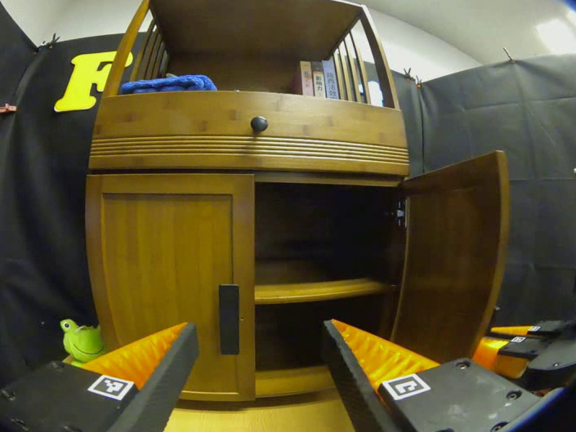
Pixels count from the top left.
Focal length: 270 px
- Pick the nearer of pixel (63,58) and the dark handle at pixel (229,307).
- the dark handle at pixel (229,307)
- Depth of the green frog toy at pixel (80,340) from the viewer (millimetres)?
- 386 millimetres
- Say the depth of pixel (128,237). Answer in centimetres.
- 35.1 centimetres
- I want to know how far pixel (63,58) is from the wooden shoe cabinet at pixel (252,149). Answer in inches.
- 39.5 inches
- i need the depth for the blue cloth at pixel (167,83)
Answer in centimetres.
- 39.7 centimetres
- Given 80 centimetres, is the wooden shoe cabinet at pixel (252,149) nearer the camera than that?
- yes
